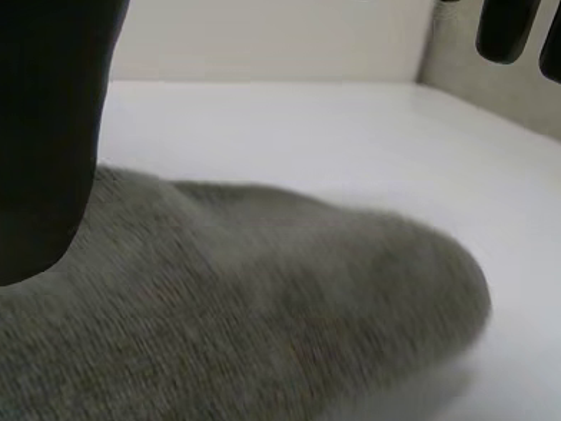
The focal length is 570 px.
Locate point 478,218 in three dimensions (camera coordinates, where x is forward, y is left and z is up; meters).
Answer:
(0.486, -0.176, -0.007)

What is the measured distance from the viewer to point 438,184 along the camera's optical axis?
542 mm

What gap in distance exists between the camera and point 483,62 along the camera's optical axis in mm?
828

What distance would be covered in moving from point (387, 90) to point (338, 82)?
0.076 m

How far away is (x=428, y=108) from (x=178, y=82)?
350 mm

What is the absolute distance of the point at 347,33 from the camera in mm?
826

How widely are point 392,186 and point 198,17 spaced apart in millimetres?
355

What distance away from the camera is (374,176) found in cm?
53.8

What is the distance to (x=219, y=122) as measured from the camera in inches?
24.42

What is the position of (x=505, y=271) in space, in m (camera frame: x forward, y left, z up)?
(0.411, -0.170, -0.046)

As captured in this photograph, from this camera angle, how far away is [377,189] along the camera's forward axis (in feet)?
1.688

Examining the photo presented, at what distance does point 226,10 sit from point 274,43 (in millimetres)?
84

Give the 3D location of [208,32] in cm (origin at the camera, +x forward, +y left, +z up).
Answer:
(72.7, 9.1, 22.8)

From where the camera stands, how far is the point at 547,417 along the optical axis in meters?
0.287

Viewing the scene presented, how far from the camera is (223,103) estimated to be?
0.682 m

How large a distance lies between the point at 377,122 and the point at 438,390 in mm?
452

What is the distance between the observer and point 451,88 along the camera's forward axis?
886 millimetres

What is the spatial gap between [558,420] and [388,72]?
2.282 feet
